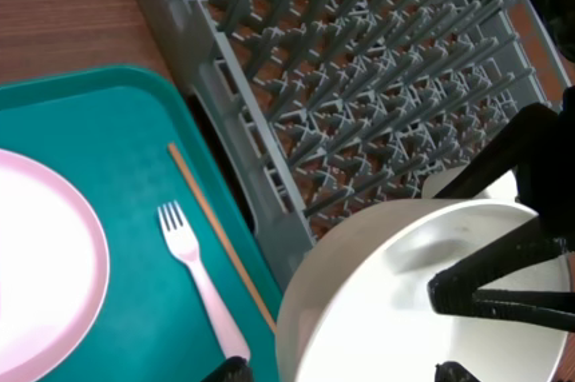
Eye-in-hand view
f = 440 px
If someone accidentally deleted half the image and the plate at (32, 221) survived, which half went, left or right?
Right.
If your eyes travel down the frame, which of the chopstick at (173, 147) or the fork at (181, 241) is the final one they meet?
The fork.
